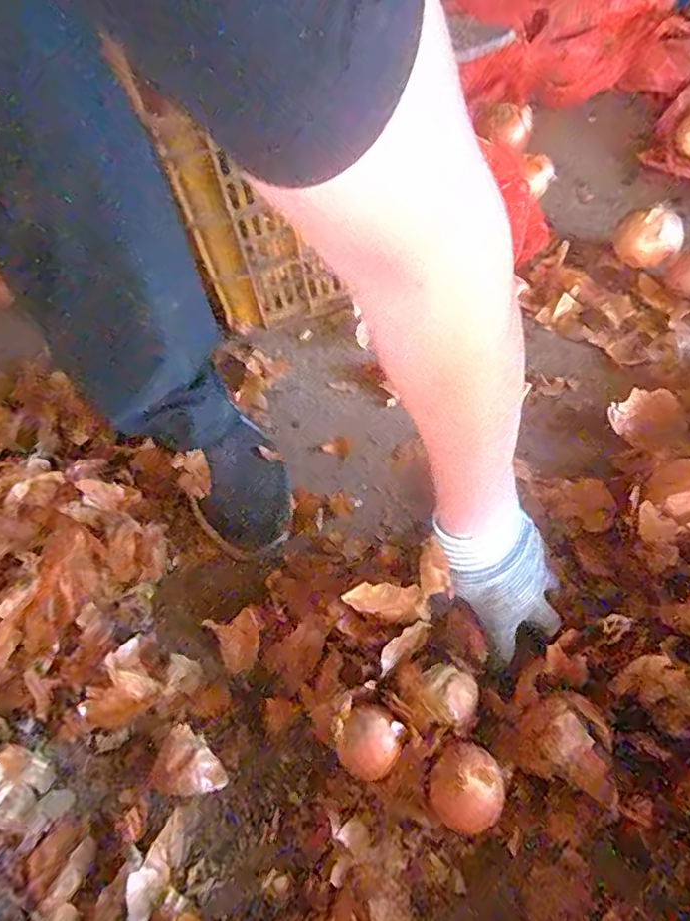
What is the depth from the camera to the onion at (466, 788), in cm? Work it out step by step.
Edge pixels: (466, 741), (466, 836)
Real size across the line of sight ≈ 7.3 cm
Size in the image = 836 − 741 = 95 px
Focal length ≈ 580 px
Distance from the camera = focal length × real size ÷ size in the image = 580 × 7.3 ÷ 95 = 44.6 cm
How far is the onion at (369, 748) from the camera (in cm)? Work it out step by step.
Edge pixels: (385, 711), (350, 775)
Real size across the line of sight ≈ 6.0 cm
Size in the image = √((385 − 350)² + (775 − 711)²) = 73 px
Distance from the camera = focal length × real size ÷ size in the image = 580 × 6.0 ÷ 73 = 47.7 cm
